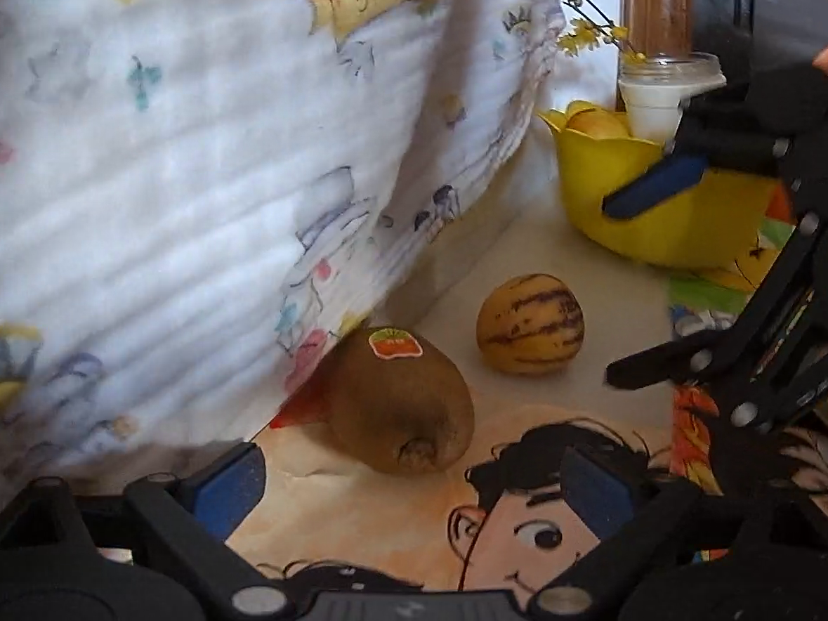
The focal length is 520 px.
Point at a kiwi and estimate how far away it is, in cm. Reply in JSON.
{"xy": [401, 407], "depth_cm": 17.5}
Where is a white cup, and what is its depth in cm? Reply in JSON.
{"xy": [654, 87], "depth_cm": 30.2}
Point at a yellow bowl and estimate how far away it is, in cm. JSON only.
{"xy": [709, 223], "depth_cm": 31.3}
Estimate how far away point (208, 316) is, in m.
0.101
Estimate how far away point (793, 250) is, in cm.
14.1
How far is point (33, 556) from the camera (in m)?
0.058
